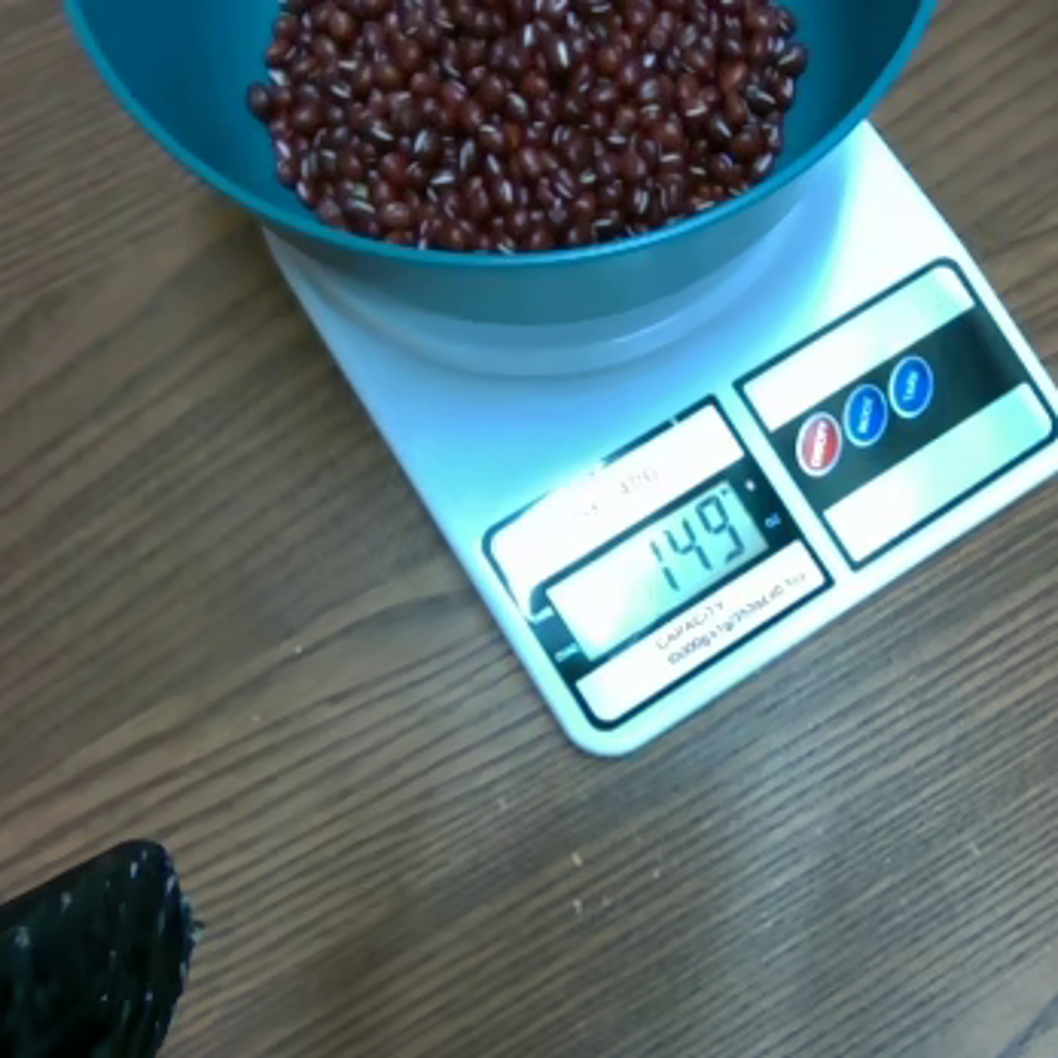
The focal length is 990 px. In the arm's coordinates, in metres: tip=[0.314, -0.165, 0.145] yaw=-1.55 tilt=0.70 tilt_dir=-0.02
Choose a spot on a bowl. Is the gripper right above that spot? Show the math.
Bowl: pixel (513, 272)
Spot straight below the gripper: (648, 841)
Offset right in the image ≈ -0.025 m
Offset up in the image ≈ 0.098 m
Image right, in the arm's axes = (cos(yaw), sin(yaw)) = (cos(-1.55), sin(-1.55)) = (0.021, -1.000)
Image up, in the arm's axes = (-sin(yaw), cos(yaw)) = (1.000, 0.021)
Move = offset right * image right + offset up * image up = -0.025 * (0.021, -1.000) + 0.098 * (1.000, 0.021) = (0.097, 0.027) m
Goal = tip + move = (0.314, -0.165) + (0.097, 0.027) = (0.411, -0.138) m
Length of the move = sqrt(0.097^2 + 0.027^2) = 0.101 m
Lined up (within 0.02 m)? 0.101 >= 0.02, so no
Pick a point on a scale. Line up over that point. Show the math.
Scale: pixel (913, 458)
Spot straight below the gripper: (648, 841)
Offset right in the image ≈ 0.065 m
Offset up in the image ≈ 0.094 m
Image right, in the arm's axes = (cos(yaw), sin(yaw)) = (cos(-1.55), sin(-1.55)) = (0.021, -1.000)
Image up, in the arm's axes = (-sin(yaw), cos(yaw)) = (1.000, 0.021)
Move = offset right * image right + offset up * image up = 0.065 * (0.021, -1.000) + 0.094 * (1.000, 0.021) = (0.095, -0.063) m
Goal = tip + move = (0.314, -0.165) + (0.095, -0.063) = (0.409, -0.228) m
Length of the move = sqrt(0.095^2 + (-0.063)^2) = 0.114 m
Lined up before the move (within 0.02 m)? 0.114 >= 0.02, so no
